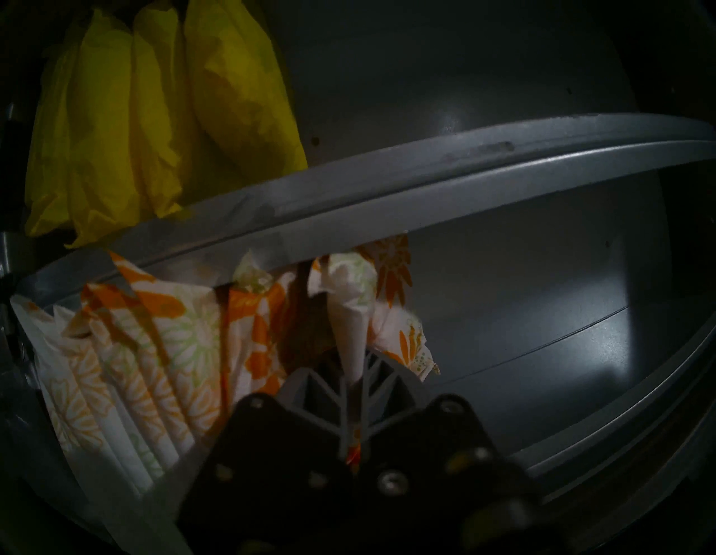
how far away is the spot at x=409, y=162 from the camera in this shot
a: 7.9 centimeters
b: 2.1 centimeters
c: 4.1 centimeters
a
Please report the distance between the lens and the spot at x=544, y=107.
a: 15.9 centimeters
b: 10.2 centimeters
a
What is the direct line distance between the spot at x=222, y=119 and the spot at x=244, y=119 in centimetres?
0.7 centimeters
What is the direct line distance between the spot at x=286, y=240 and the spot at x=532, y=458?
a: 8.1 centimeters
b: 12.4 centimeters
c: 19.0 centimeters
b
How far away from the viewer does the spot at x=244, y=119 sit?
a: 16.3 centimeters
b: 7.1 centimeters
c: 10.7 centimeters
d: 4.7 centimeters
b
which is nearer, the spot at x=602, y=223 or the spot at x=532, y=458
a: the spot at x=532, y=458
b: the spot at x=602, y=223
a
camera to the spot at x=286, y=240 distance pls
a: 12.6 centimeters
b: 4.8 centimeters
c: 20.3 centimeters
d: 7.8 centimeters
d
